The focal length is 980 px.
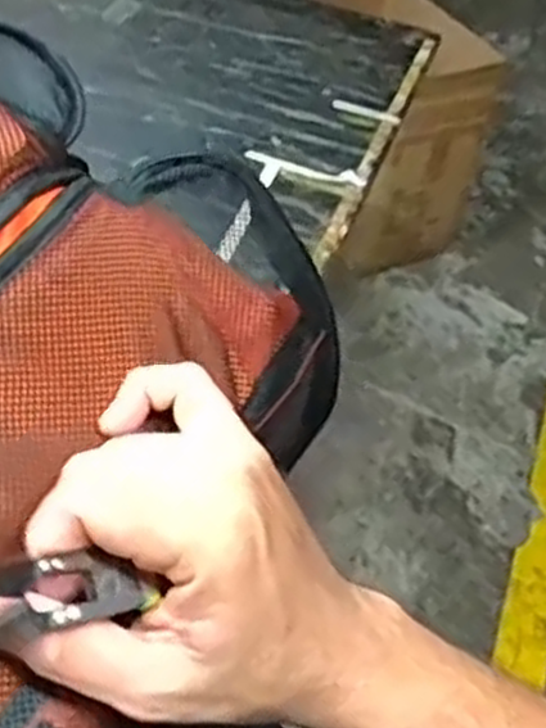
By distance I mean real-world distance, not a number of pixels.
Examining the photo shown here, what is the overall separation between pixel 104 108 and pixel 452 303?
1.229 m

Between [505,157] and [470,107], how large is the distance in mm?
552

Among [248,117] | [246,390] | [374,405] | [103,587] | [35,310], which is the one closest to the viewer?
[103,587]

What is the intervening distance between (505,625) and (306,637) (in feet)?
4.239

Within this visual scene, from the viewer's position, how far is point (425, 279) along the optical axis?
214.9 centimetres

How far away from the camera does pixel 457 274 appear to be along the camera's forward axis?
2176mm

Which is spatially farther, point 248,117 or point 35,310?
point 248,117

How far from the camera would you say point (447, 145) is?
78.90 inches

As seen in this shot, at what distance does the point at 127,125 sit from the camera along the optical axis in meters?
0.983

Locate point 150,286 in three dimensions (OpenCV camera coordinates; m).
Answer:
(-0.050, -0.032, 0.397)

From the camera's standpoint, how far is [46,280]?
1.214 feet

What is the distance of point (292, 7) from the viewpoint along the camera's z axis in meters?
1.220

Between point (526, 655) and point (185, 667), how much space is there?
1316mm

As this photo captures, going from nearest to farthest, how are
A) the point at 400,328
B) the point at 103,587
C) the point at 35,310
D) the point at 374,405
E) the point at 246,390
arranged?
the point at 103,587
the point at 35,310
the point at 246,390
the point at 374,405
the point at 400,328

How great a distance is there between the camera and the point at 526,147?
2.499m

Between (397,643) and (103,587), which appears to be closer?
(103,587)

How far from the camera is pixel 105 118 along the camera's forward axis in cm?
97.7

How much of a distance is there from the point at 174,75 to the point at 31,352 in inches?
30.51

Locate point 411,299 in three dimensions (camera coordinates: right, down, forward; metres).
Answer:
(0.284, -0.138, 2.098)

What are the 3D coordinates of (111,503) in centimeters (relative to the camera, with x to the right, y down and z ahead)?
(-5.2, 4.4, 31.1)

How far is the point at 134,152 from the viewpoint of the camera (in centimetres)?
96.0

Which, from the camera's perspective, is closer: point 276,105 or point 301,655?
point 301,655

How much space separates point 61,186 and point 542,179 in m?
2.225
